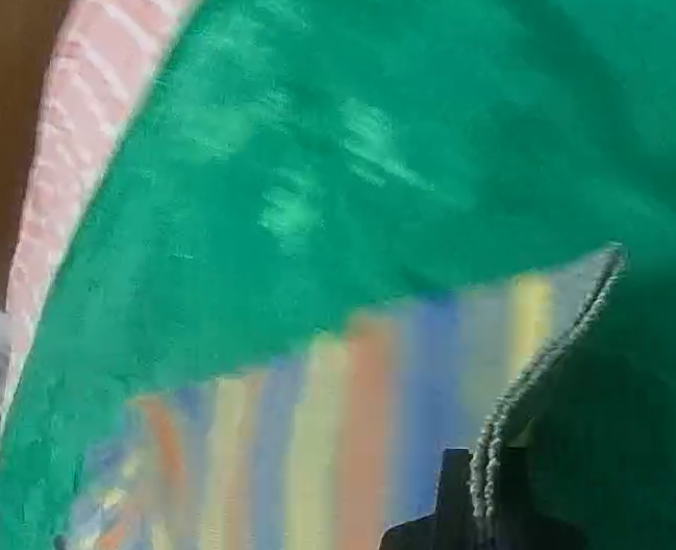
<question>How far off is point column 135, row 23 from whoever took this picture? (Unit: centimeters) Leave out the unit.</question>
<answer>124.5</answer>
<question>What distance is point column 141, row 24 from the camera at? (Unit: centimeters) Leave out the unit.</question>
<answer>123.6</answer>
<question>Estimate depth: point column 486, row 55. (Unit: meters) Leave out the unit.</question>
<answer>0.222</answer>
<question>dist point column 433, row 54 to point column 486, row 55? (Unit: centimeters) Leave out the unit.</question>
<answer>2.9</answer>
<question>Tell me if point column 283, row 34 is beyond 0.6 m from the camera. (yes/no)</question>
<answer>No.</answer>
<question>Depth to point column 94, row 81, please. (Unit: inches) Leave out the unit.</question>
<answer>52.1</answer>
